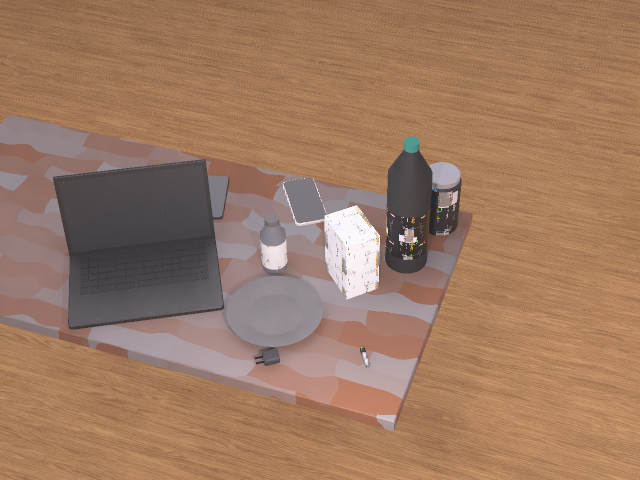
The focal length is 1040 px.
**Question:** Work out whether the charger at (269, 357) or the phone at (304, 201) is the more distant one. Reply in plain English.
**Answer:** The phone, by depth.

**Question:** I wonder if the surface at (173, 223) is further away from the camera than the surface at (71, 461). Answer yes or no.
**Answer:** no

**Question:** Between the surface at (71, 461) and the box at (352, 251), what's the distance? Measure in cm. Reply in plain English.
**Answer:** Around 128 centimetres.

**Question:** Compute the norm of the vector from the bottle at (273, 245) to the charger at (269, 357). Measure in cm. Reply in plain English.
**Answer:** It comes to 25 centimetres.

**Question:** How far from the camera would you say the bottle at (273, 245) is? Measure in cm. Reply in plain English.
**Answer:** I'd say 210 centimetres.

**Question:** Please determine how far apart the surface at (307, 291) and the phone at (304, 201) are. Measure in cm. Reply in plain English.
**Answer:** Approximately 29 centimetres.

**Question:** How far does the surface at (394, 184) lie from the point of view of this shot? Measure in cm. Reply in plain English.
**Answer:** Depth: 201 centimetres.

